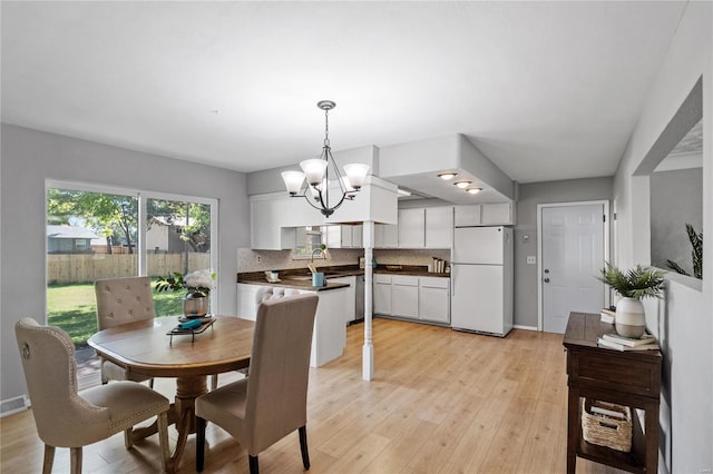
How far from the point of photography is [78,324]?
3.46 meters

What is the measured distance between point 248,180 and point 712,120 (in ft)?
15.3

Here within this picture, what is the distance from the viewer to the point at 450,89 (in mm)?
2314

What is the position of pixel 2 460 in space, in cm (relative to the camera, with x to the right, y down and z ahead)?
(-225, 142, 229)

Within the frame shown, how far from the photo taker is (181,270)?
4.27 m

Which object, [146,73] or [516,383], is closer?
[146,73]

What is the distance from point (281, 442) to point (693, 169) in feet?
13.8

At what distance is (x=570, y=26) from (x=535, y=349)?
4042 mm

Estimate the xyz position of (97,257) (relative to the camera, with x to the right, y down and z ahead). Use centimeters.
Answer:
(-257, 20, 357)

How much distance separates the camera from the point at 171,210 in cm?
420

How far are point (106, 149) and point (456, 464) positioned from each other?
13.4 feet

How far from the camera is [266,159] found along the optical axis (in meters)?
4.23

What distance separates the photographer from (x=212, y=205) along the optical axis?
465 cm

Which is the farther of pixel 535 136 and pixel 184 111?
pixel 535 136

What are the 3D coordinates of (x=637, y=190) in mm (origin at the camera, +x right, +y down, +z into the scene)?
(2242, -368, 2869)

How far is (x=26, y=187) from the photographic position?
3.06 meters

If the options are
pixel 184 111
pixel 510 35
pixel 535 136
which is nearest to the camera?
pixel 510 35

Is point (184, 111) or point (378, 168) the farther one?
point (378, 168)

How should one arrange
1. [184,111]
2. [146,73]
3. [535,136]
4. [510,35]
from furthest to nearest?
[535,136]
[184,111]
[146,73]
[510,35]

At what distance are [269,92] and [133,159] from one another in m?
2.29

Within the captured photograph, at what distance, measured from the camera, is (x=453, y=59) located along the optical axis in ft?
6.36

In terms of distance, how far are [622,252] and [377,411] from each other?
2846 millimetres

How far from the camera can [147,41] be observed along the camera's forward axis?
179cm
